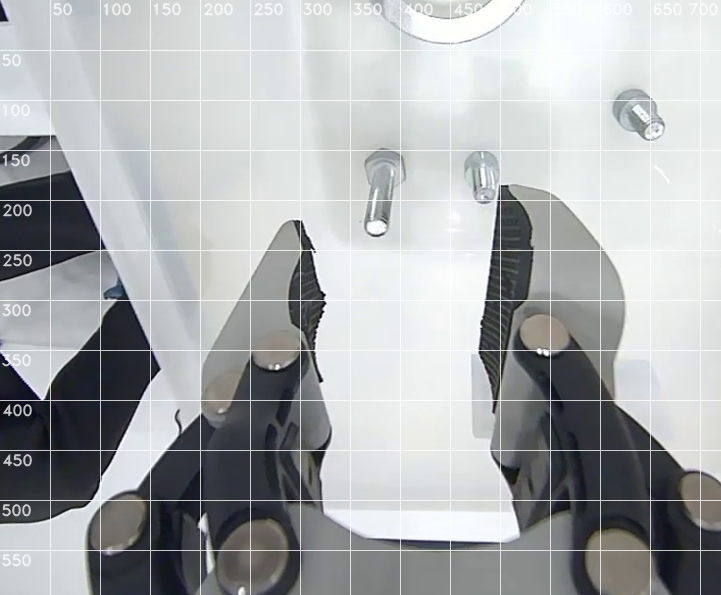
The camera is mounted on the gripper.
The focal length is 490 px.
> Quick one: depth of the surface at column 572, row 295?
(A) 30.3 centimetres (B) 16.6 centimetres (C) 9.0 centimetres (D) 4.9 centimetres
C
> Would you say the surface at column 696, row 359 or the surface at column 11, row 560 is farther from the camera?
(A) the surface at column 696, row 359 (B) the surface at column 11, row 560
B
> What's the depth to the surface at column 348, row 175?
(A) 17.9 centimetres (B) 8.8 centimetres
A
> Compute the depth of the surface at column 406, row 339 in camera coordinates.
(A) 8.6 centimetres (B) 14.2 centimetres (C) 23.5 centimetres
C
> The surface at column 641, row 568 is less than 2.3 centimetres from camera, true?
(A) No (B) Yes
A
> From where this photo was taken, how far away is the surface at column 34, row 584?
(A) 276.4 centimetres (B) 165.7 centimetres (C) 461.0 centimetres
A
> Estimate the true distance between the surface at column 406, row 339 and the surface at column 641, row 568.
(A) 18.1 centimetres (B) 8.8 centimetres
A
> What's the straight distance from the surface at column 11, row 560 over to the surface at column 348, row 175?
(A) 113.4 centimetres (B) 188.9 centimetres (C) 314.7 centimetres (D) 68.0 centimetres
C
